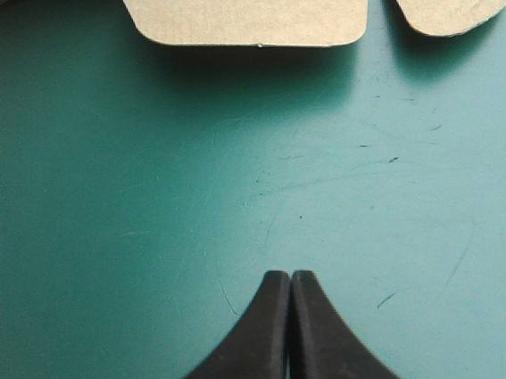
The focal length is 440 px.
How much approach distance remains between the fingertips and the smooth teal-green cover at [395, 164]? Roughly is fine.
Counting only the direction the gripper points, the smooth teal-green cover at [395, 164] is ahead of the jaw tips by 14 centimeters.

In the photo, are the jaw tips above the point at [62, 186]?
No.

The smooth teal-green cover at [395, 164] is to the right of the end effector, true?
Yes

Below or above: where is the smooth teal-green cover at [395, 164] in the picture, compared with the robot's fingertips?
The smooth teal-green cover at [395, 164] appears above the robot's fingertips in the picture.

